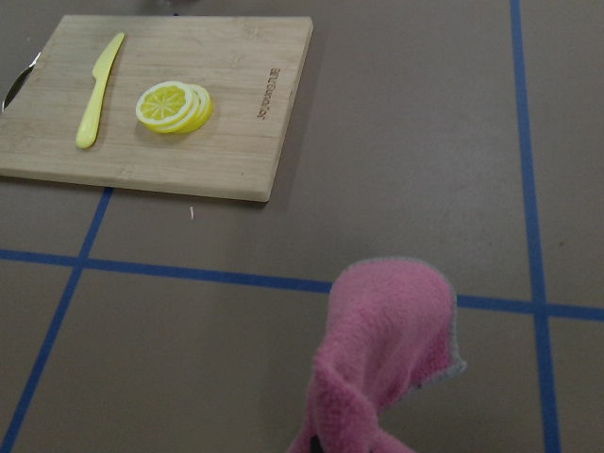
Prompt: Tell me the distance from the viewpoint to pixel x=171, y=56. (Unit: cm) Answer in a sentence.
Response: In this image, the depth of pixel x=171, y=56 is roughly 49.7 centimetres.

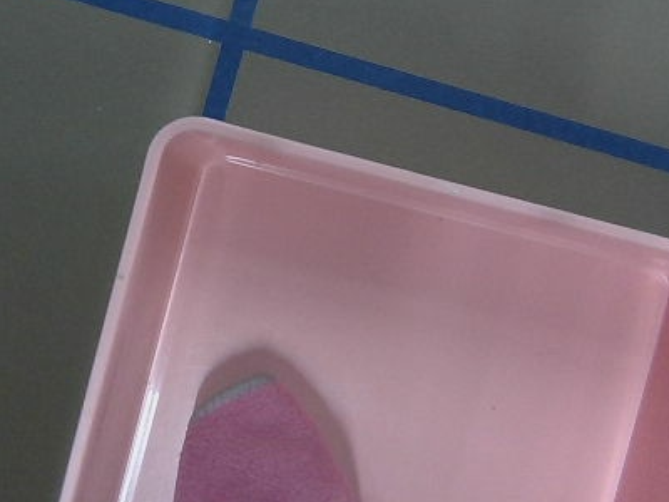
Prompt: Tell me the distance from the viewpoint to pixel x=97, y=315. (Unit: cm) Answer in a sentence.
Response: In this image, the depth of pixel x=97, y=315 is roughly 34.3 centimetres.

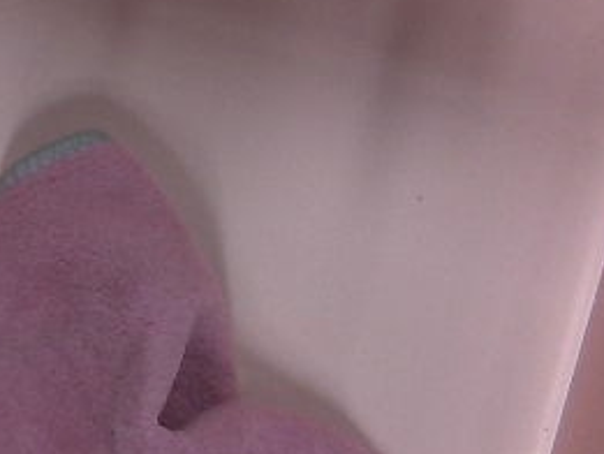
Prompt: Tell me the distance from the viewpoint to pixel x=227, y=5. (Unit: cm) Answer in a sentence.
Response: In this image, the depth of pixel x=227, y=5 is roughly 33.2 centimetres.

